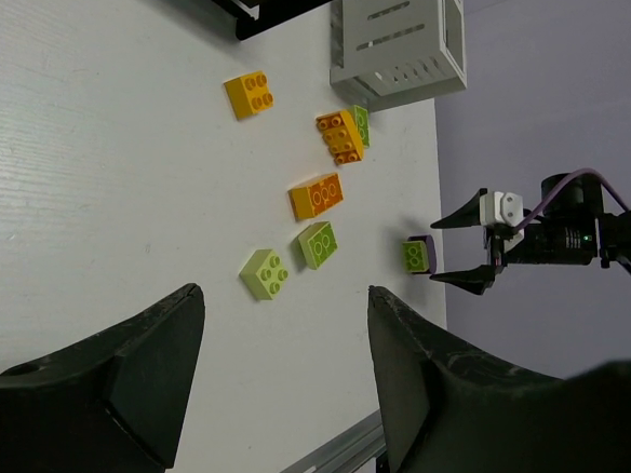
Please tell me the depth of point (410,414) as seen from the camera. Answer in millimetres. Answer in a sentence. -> The depth of point (410,414) is 91 millimetres.
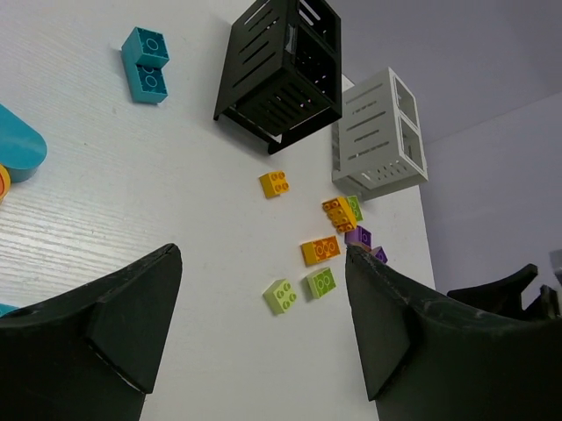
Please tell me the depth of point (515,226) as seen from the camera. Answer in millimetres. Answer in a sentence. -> The depth of point (515,226) is 790 millimetres.
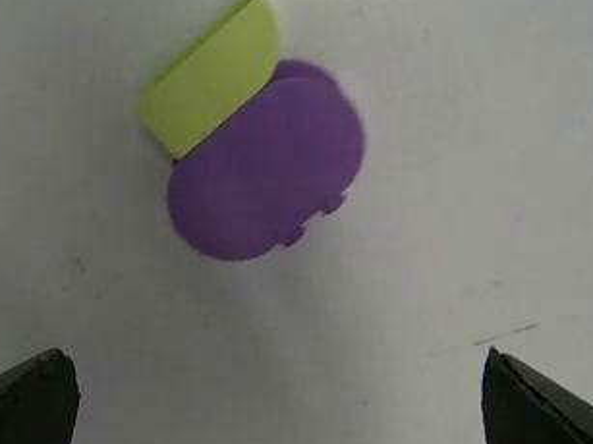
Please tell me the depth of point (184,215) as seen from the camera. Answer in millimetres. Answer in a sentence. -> The depth of point (184,215) is 224 millimetres.
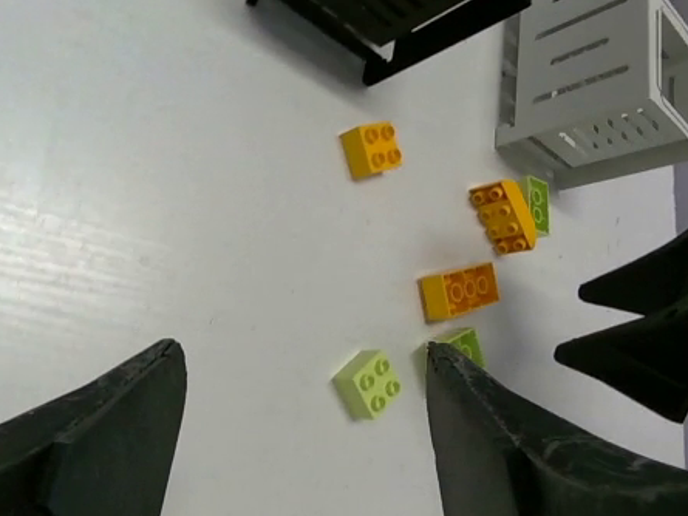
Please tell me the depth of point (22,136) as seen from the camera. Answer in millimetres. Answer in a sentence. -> The depth of point (22,136) is 275 millimetres.
